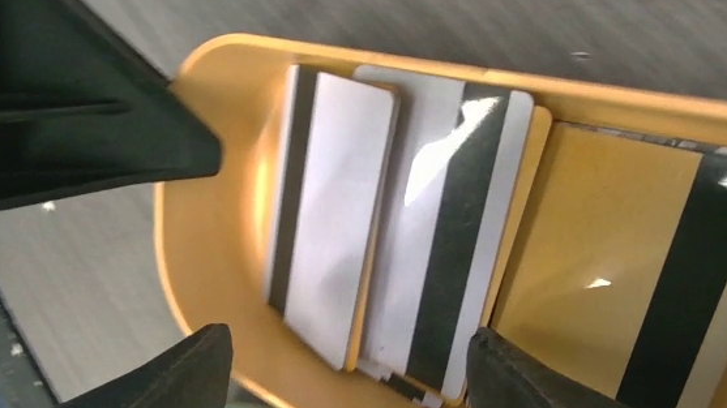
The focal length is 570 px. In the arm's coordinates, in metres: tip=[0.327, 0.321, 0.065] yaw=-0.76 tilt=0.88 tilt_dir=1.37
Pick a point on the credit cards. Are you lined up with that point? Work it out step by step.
Credit cards: at (436, 237)
Spot straight below the gripper: (385, 320)
Offset right in the image ≈ 0.016 m
Offset up in the image ≈ 0.026 m
Image right, in the arm's axes = (cos(yaw), sin(yaw)) = (cos(-0.76), sin(-0.76)) = (0.725, -0.689)
Image up, in the arm's axes = (-sin(yaw), cos(yaw)) = (0.689, 0.725)
Move = offset right * image right + offset up * image up = 0.016 * (0.725, -0.689) + 0.026 * (0.689, 0.725) = (0.030, 0.008) m
Target = tip + move = (0.327, 0.321) + (0.030, 0.008) = (0.357, 0.329) m
Distance to move = sqrt(0.030^2 + 0.008^2) = 0.031 m
Lined up (within 0.02 m)? 0.031 >= 0.02, so no
